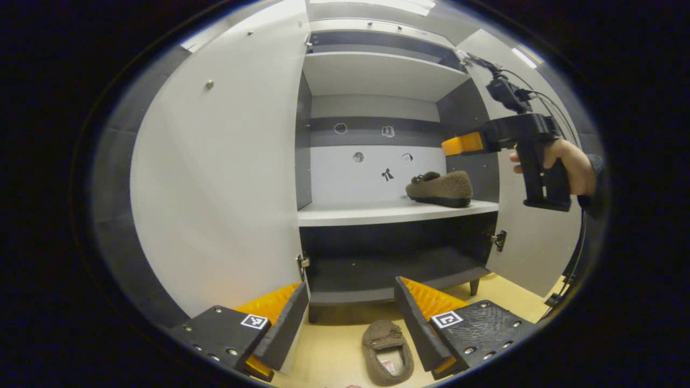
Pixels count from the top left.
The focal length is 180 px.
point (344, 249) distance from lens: 52.6 cm
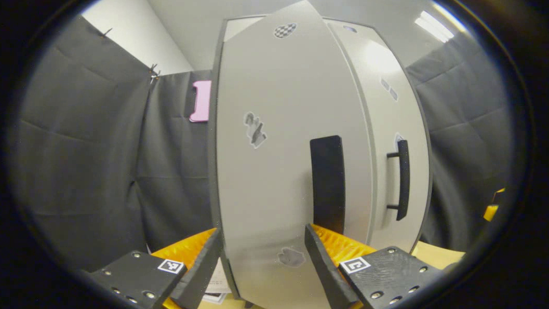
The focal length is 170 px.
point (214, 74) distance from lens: 33.4 cm
